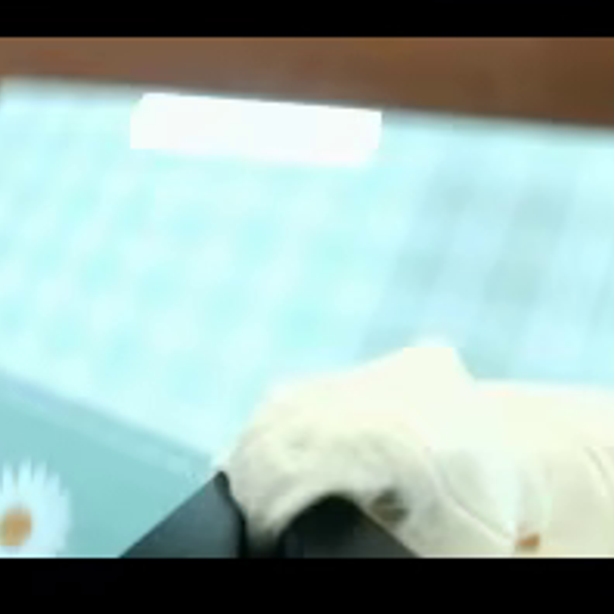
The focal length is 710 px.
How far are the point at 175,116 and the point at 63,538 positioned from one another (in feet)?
1.497

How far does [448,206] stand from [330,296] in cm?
12.8

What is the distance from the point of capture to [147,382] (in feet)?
2.077

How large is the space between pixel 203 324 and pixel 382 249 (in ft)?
0.574

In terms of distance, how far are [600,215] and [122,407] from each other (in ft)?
1.409

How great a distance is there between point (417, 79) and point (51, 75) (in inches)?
18.71

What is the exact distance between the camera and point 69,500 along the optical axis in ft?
1.941

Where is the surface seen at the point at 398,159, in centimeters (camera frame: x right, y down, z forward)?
(8.3, -13.5, 66.5)

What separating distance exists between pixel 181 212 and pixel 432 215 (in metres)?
0.252

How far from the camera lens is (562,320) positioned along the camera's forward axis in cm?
54.8

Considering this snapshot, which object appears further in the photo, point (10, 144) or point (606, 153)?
point (10, 144)

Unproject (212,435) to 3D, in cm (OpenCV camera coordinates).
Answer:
(-7.9, 10.8, 58.6)

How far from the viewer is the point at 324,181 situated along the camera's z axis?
2.253 ft

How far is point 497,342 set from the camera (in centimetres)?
55.6

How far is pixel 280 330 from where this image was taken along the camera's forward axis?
2.037 feet

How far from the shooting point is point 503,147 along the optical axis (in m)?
0.633

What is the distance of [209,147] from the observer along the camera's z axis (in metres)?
0.749

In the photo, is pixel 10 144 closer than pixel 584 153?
No

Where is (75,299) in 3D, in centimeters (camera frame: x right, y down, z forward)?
(-23.5, -0.8, 71.2)

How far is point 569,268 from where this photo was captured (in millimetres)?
566
